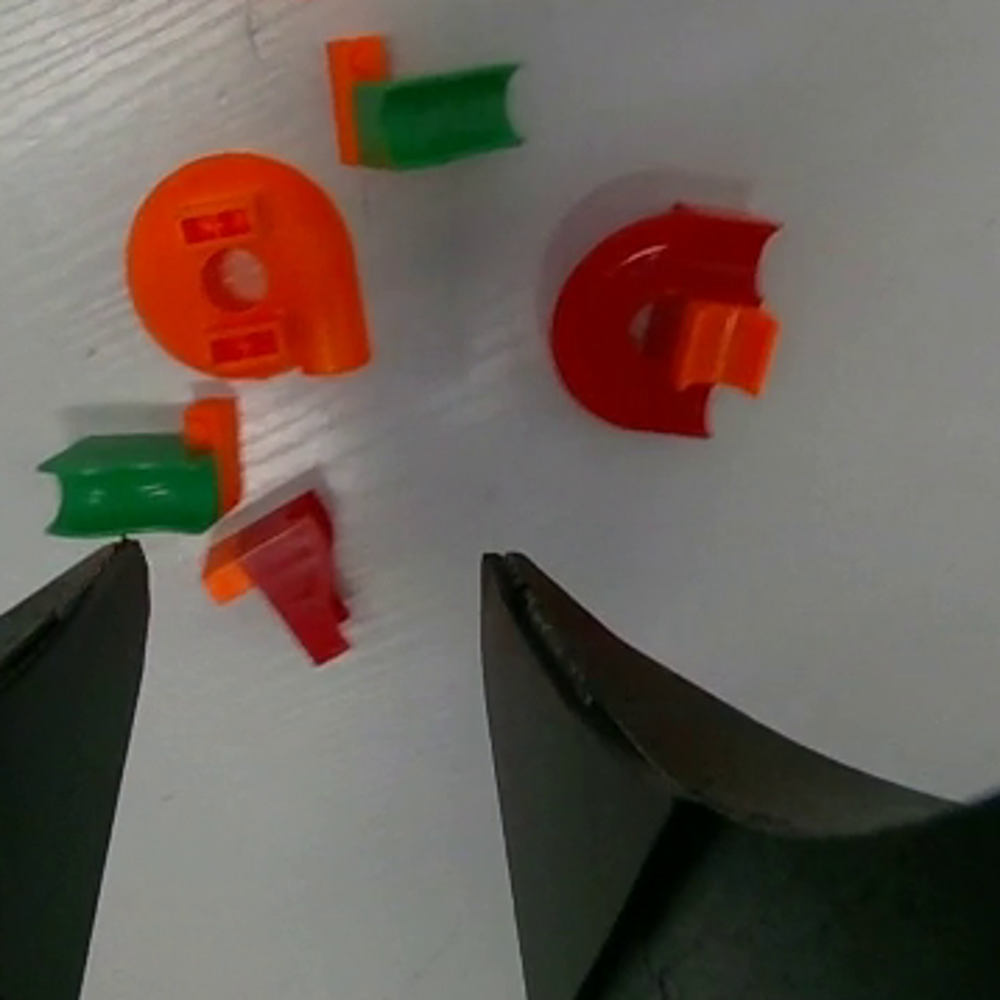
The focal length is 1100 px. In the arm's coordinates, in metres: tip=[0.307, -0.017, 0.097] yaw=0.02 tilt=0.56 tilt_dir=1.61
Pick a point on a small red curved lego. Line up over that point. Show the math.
Small red curved lego: pixel (666, 322)
Going straight down, the gripper lands at: (335, 387)
Gap right in the picture ≈ 0.066 m
Gap up in the picture ≈ 0.019 m
Picture right, in the arm's axes = (cos(yaw), sin(yaw)) = (cos(0.02), sin(0.02)) = (1.000, 0.020)
Picture up, in the arm's axes = (-sin(yaw), cos(yaw)) = (-0.020, 1.000)
Move = gap right × picture right + gap up × picture up = 0.066 × (1.000, 0.020) + 0.019 × (-0.020, 1.000) = (0.066, 0.020) m
New position = tip + move = (0.307, -0.017) + (0.066, 0.020) = (0.373, 0.003) m
Length of the move = √(0.066² + 0.020²) = 0.069 m
Already lined up (within 0.02 m)? 0.069 ≥ 0.02, so no
